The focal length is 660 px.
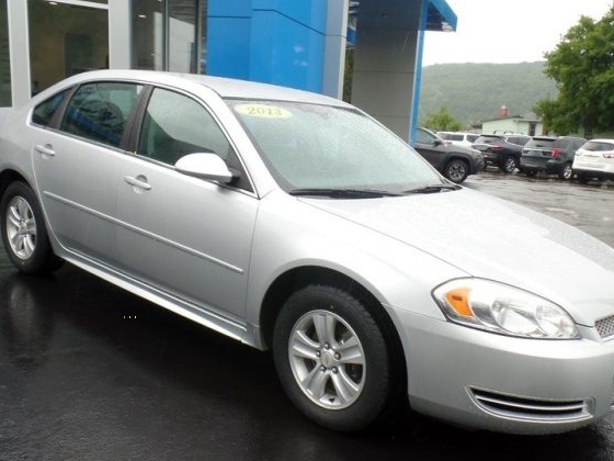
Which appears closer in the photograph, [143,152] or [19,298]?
[143,152]

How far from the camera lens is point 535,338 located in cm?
270

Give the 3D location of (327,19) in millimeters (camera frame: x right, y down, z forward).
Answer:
(386, -3880, 12365)

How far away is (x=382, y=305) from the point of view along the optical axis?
2.91 metres

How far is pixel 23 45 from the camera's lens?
12.4 meters

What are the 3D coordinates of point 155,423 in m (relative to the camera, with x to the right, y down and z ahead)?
(-0.74, 0.94, 3.22)

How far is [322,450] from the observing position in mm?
3019

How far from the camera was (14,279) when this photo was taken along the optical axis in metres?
5.37

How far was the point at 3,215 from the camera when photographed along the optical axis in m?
5.40

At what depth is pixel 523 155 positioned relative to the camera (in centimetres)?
2584

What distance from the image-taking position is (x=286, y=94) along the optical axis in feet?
14.6

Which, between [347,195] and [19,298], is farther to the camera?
[19,298]

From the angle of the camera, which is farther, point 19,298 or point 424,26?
point 424,26

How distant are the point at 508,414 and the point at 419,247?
0.82 m

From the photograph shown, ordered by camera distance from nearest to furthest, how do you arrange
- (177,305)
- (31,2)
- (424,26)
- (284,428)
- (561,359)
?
(561,359) → (284,428) → (177,305) → (31,2) → (424,26)

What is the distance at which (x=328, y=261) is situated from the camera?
3054mm

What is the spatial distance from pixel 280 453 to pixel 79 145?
8.69 feet

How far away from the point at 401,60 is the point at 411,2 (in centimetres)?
339

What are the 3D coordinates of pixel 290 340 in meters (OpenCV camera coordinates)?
(-0.08, 0.55, 3.29)

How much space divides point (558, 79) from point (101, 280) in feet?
155

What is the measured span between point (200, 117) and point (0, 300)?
2148mm

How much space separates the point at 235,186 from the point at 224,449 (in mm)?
1363

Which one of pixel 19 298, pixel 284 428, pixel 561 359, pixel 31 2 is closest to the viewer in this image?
pixel 561 359
